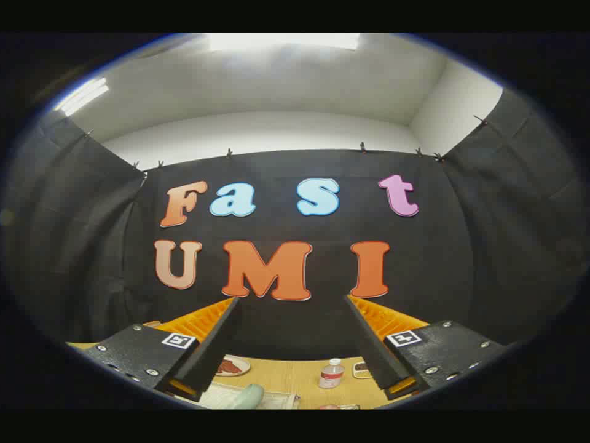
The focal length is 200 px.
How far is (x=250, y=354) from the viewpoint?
57.4 cm

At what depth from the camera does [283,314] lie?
25.31 inches

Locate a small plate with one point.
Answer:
[232,367]

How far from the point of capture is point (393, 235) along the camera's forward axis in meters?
0.74

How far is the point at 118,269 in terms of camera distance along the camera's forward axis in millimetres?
677

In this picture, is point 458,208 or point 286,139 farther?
point 286,139

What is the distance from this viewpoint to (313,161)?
2.953 feet

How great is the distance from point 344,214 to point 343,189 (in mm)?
134

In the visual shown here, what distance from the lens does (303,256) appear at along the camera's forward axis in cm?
72.3

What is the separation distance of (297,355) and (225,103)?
6.813 ft

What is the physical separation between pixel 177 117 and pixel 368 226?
1989 mm

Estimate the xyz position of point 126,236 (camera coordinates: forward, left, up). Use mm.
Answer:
(761, 853, -77)

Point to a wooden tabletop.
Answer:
(299, 376)

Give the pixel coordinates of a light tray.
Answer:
(281, 401)

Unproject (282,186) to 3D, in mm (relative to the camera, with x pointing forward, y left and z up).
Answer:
(849, 53, 171)

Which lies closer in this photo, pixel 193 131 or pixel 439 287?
pixel 439 287

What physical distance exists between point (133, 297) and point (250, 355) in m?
0.63

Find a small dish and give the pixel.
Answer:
(361, 369)

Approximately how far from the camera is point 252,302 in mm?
663

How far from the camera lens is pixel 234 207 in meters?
0.82

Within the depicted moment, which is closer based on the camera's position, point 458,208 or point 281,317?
point 281,317

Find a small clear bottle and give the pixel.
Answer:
(331,373)
